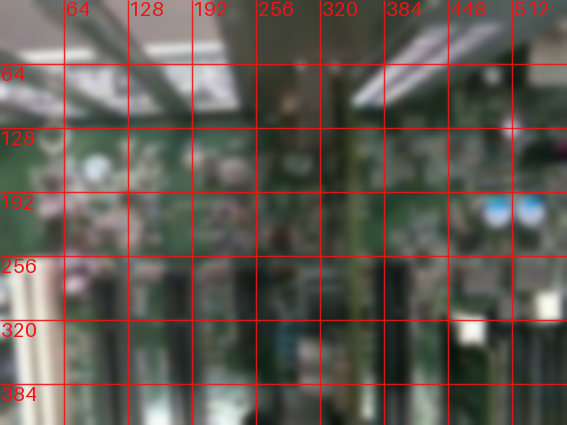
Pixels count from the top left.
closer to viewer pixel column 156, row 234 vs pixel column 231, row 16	pixel column 231, row 16
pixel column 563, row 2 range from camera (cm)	8
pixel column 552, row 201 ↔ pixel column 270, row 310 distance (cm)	9
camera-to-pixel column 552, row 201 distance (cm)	18
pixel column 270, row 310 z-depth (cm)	18
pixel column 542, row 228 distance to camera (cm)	18
